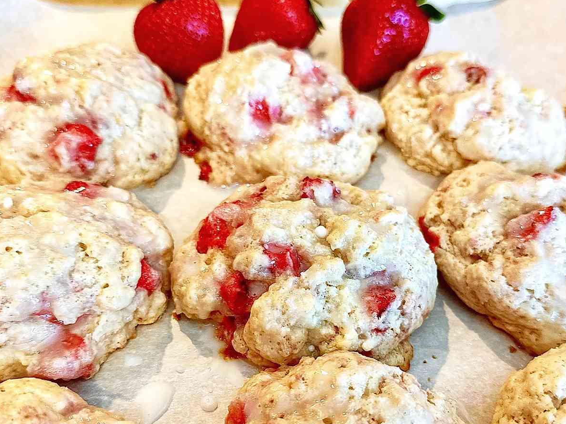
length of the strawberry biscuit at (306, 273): 8.2 cm
